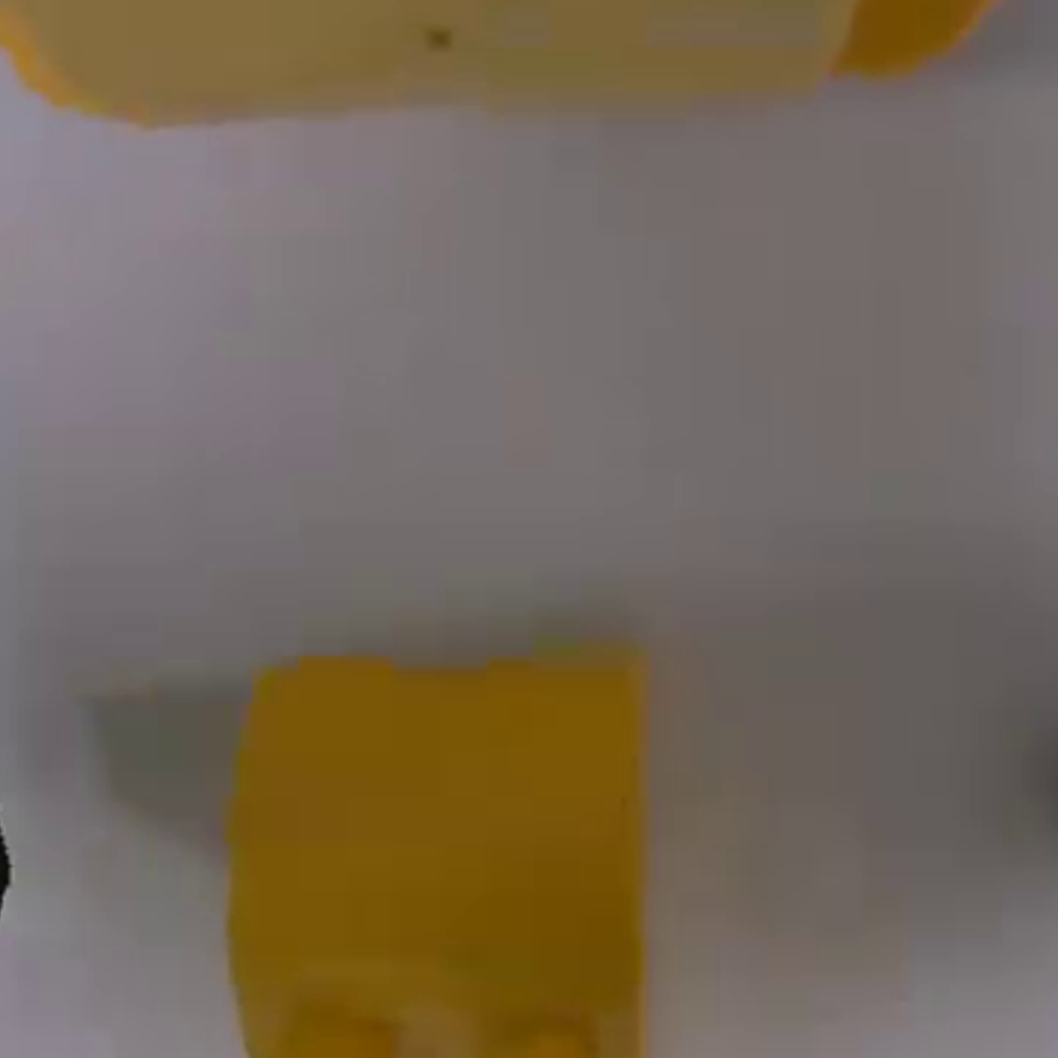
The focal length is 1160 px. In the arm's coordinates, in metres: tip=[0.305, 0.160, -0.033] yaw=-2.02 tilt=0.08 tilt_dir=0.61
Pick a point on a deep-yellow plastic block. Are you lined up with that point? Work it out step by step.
Deep-yellow plastic block: at (438, 860)
Where the gripper would land: (545, 810)
Offset right in the image: about -0.007 m
Offset up in the image: about 0.007 m, ignoring height (the point only appears below the landing spot because of the viewpoint)
Image right, in the arm's axes = (cos(yaw), sin(yaw)) = (cos(-2.02), sin(-2.02)) = (-0.434, -0.901)
Image up, in the arm's axes = (-sin(yaw), cos(yaw)) = (0.901, -0.434)
Move = offset right * image right + offset up * image up = -0.007 * (-0.434, -0.901) + 0.007 * (0.901, -0.434) = (0.009, 0.003) m
Goal = tip + move = (0.305, 0.160) + (0.009, 0.003) = (0.314, 0.163) m
Distance to move = sqrt(0.009^2 + 0.003^2) = 0.009 m
Lined up (within 0.02 m)? 0.009 < 0.02, so yes
